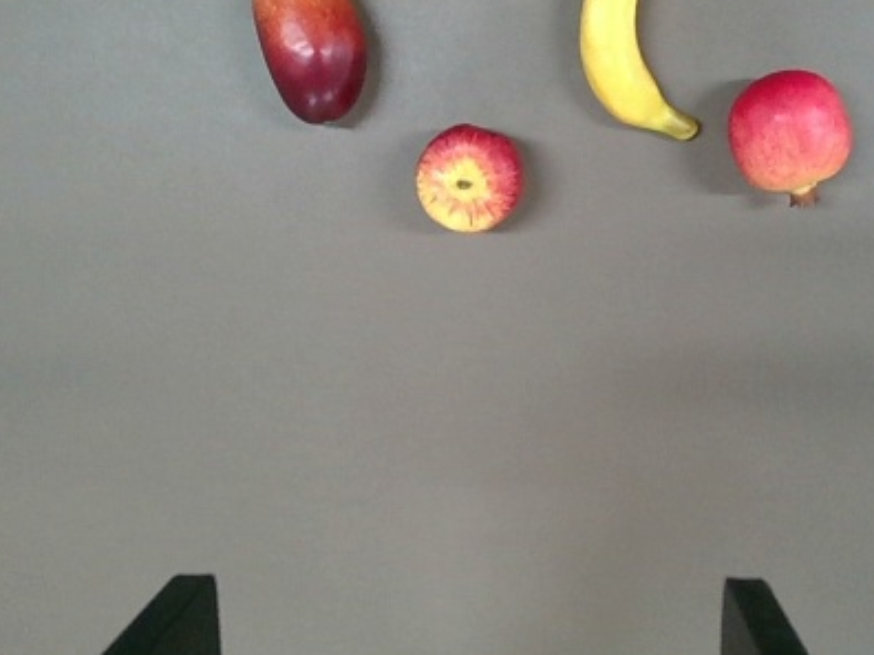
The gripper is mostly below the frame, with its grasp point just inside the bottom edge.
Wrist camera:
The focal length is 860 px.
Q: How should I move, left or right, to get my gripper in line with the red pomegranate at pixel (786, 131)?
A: right
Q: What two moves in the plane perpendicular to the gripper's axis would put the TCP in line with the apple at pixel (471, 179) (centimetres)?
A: left 2.4 centimetres, then up 10.5 centimetres
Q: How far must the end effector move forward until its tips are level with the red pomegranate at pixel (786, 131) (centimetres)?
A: approximately 37.2 centimetres
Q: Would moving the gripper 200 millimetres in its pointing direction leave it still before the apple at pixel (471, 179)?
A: yes
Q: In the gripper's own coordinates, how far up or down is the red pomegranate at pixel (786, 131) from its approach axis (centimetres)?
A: up 13.4 centimetres
